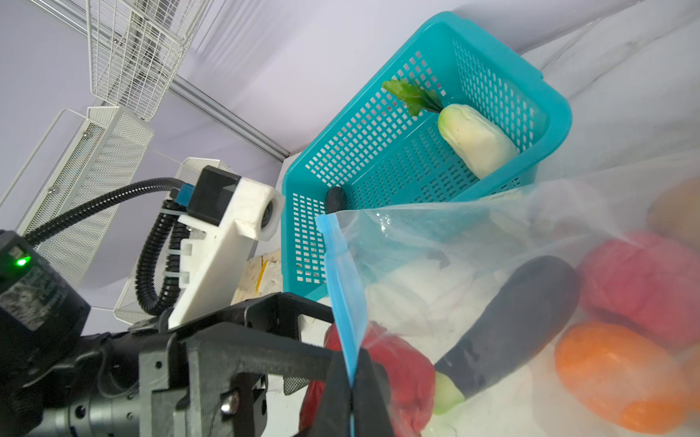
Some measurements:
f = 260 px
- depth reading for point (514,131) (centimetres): 28
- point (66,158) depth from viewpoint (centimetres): 48
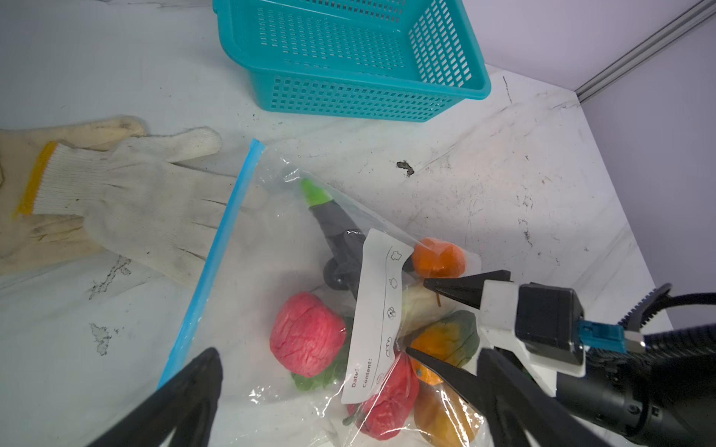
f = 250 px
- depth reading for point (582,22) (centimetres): 55
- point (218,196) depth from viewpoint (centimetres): 29
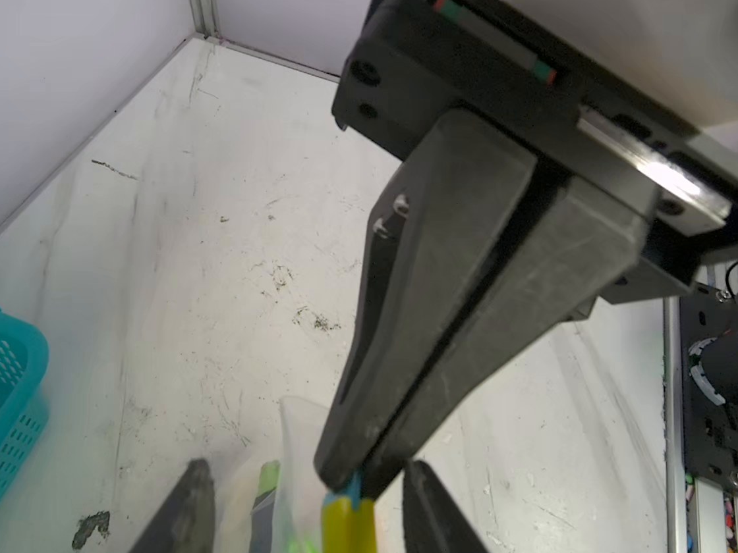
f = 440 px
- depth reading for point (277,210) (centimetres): 52
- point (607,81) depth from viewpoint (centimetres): 10
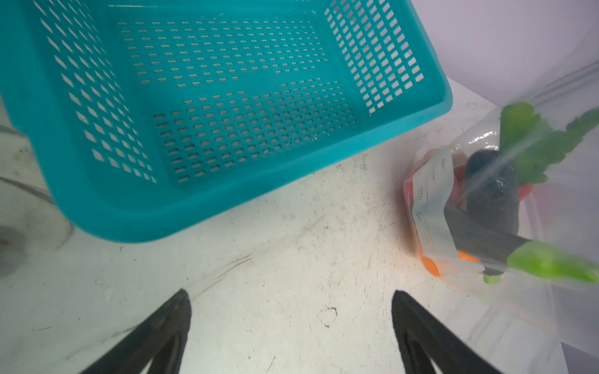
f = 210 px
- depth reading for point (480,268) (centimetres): 20
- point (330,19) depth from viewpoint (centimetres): 32
